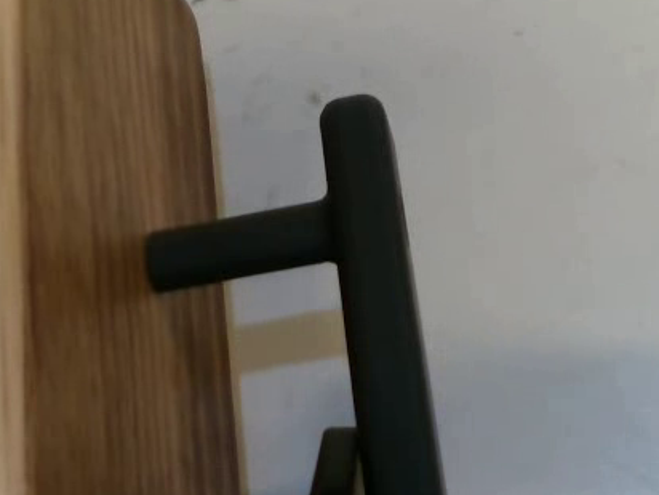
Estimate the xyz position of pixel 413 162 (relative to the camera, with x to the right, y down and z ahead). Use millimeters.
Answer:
(24, -24, 278)

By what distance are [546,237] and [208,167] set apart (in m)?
0.098

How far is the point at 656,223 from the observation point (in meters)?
0.253

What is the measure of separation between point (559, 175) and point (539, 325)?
0.143 feet

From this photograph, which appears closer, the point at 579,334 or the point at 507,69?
the point at 579,334

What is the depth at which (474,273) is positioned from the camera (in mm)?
262

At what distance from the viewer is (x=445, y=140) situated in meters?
0.277

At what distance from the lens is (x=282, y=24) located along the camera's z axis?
0.304 metres

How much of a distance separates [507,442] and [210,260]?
0.094 meters

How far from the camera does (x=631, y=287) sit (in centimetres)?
24.9

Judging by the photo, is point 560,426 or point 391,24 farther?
point 391,24

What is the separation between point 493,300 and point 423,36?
8.6cm

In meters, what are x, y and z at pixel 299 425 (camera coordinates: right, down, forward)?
(-0.008, 0.048, 0.259)

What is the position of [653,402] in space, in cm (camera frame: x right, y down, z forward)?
(8.1, 3.9, 23.8)

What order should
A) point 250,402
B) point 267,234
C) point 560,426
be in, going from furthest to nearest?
point 250,402 > point 560,426 > point 267,234

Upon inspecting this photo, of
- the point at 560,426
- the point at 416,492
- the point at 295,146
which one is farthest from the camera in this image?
the point at 295,146

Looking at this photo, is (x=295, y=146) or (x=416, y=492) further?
(x=295, y=146)

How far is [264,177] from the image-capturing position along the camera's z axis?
0.945 feet

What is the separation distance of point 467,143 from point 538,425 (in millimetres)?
83

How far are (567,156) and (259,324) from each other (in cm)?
9.8

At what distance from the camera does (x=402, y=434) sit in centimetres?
16.9

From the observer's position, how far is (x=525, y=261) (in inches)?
10.20

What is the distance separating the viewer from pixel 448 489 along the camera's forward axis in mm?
244
